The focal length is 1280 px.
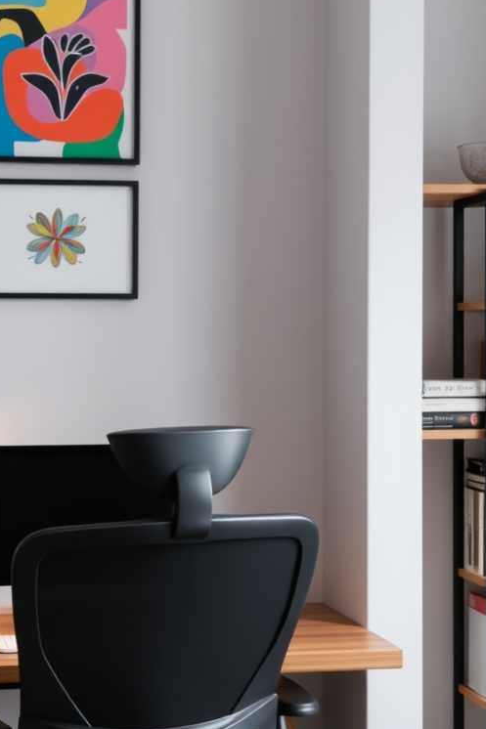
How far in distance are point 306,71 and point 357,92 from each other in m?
0.28

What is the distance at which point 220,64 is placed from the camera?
3061 millimetres

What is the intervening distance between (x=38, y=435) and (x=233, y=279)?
1.93ft

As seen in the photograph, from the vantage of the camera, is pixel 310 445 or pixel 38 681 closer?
pixel 38 681

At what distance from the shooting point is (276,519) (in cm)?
200

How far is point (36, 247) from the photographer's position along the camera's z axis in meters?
2.94

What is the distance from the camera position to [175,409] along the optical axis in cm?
302

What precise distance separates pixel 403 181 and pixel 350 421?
1.75ft

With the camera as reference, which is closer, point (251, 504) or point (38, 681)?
point (38, 681)

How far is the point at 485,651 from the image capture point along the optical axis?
116 inches

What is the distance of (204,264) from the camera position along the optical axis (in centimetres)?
304

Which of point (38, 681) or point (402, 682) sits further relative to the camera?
point (402, 682)

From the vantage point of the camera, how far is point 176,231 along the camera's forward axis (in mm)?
3029

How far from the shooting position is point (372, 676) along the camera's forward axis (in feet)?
8.96

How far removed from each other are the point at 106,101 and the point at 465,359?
1.05 m

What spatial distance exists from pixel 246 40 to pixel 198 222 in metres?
0.44

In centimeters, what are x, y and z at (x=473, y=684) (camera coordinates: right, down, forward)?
(55, 77, 304)

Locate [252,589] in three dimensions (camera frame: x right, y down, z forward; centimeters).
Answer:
(2, 36, 204)

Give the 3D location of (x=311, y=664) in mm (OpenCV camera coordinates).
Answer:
(134, 584, 2465)

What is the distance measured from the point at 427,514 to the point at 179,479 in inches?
54.2

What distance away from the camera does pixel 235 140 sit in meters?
3.07
